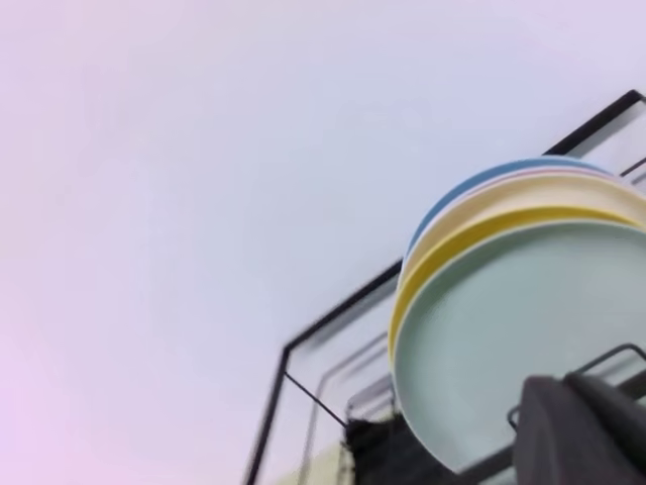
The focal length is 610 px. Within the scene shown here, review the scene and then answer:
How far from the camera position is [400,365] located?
1.228 ft

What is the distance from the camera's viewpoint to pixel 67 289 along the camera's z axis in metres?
0.62

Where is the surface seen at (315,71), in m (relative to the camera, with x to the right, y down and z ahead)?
(0.003, -0.154, 0.501)

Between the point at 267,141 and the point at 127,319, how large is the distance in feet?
0.82

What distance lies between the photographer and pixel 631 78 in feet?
1.59

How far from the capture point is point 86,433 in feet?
2.43

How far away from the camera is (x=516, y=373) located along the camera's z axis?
35.7 centimetres

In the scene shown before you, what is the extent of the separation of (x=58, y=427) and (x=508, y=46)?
2.081ft

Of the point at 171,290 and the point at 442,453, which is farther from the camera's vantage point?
the point at 171,290

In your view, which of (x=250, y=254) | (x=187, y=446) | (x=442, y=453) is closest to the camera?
(x=442, y=453)

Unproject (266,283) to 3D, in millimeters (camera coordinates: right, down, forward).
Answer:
(-45, 23, 608)

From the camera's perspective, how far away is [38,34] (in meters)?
0.50

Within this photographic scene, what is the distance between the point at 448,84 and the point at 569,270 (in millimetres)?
224

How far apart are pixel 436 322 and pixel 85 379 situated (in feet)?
1.55

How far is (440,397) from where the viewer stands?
37.7 centimetres

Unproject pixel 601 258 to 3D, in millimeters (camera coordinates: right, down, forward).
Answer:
(152, -1, 326)

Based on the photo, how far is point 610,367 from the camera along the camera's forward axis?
34.9cm

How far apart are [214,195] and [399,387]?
0.881 feet

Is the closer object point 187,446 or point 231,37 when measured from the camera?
point 231,37

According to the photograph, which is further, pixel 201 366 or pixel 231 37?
pixel 201 366

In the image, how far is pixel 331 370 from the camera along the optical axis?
2.148 ft

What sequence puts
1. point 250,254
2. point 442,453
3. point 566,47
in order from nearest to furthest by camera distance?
1. point 442,453
2. point 566,47
3. point 250,254
